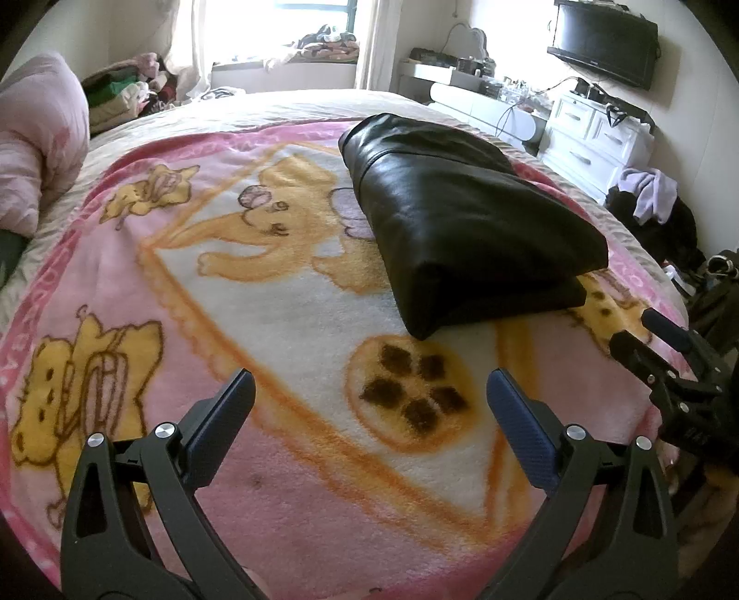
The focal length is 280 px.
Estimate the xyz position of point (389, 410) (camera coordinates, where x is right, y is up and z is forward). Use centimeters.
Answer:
(1.3, -7.1, 16.5)

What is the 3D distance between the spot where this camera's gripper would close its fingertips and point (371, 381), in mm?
53

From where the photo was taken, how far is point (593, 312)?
0.244m

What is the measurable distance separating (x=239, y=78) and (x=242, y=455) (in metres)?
2.926

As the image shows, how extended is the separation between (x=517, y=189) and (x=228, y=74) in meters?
2.866

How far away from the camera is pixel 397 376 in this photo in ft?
0.601

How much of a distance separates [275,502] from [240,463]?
0.030m

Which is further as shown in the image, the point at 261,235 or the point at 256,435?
the point at 261,235

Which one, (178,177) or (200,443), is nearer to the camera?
(200,443)

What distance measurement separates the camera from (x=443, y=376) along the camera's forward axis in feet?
0.611

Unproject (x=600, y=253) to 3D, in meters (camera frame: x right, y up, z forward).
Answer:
(0.208, 0.038, 0.192)

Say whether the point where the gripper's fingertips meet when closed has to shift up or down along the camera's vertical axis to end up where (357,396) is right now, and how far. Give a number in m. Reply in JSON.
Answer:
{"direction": "down", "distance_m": 0.029}

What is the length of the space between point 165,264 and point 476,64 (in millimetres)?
2631

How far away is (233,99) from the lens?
1.101 m

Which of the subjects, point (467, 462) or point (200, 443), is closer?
point (200, 443)

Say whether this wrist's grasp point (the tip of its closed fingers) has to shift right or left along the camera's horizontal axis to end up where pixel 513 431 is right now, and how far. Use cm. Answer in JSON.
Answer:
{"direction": "right", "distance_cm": 5.2}

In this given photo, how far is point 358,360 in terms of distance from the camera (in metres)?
0.190

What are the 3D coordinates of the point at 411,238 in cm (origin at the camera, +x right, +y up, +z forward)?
(2.8, 3.7, 18.2)

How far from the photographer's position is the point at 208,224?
0.957ft

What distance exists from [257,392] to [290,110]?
98.8cm

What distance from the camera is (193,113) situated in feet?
2.968

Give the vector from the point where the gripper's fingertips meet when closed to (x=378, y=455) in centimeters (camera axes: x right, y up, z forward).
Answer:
(0.5, -5.6, 1.3)

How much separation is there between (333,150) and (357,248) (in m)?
0.310

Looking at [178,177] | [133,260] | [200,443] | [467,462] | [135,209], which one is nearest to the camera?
[200,443]

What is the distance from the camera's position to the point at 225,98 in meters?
1.156

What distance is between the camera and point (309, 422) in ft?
0.506

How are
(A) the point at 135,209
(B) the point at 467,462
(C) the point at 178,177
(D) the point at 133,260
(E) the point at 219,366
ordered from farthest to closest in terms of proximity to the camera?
(C) the point at 178,177
(A) the point at 135,209
(D) the point at 133,260
(E) the point at 219,366
(B) the point at 467,462
